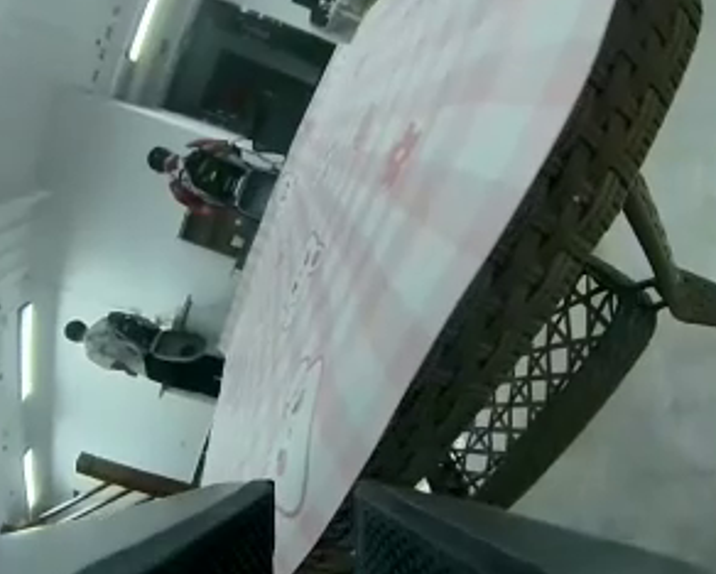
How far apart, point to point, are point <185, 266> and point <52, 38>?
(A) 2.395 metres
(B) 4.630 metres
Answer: A
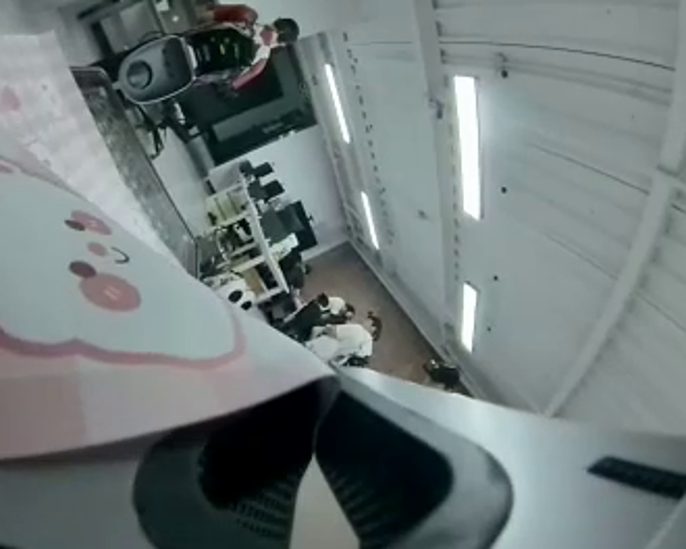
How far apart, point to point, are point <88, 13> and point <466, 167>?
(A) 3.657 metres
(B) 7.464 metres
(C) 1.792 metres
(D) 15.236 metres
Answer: A
